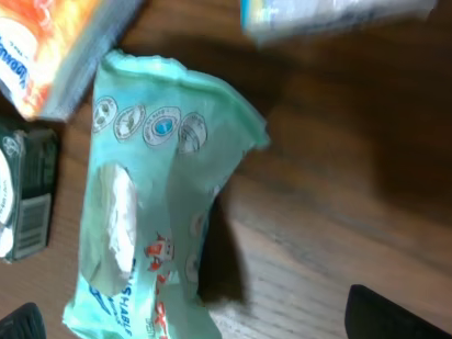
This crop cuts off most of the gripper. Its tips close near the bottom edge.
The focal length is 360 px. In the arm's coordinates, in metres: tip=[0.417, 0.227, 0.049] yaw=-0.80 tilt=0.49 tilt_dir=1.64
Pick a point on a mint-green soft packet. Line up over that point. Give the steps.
Mint-green soft packet: pixel (179, 127)
Spot straight below the gripper: (237, 265)
Offset right in the image ≈ -0.010 m
Offset up in the image ≈ 0.053 m
Image right, in the arm's axes = (cos(yaw), sin(yaw)) = (cos(-0.80), sin(-0.80)) = (0.697, -0.717)
Image up, in the arm's axes = (-sin(yaw), cos(yaw)) = (0.717, 0.697)
Move = offset right * image right + offset up * image up = -0.010 * (0.697, -0.717) + 0.053 * (0.717, 0.697) = (0.031, 0.044) m
Target = tip + move = (0.417, 0.227) + (0.031, 0.044) = (0.448, 0.271) m
Length of the move = sqrt(0.031^2 + 0.044^2) = 0.054 m
Already lined up (within 0.02 m)? 0.054 >= 0.02, so no
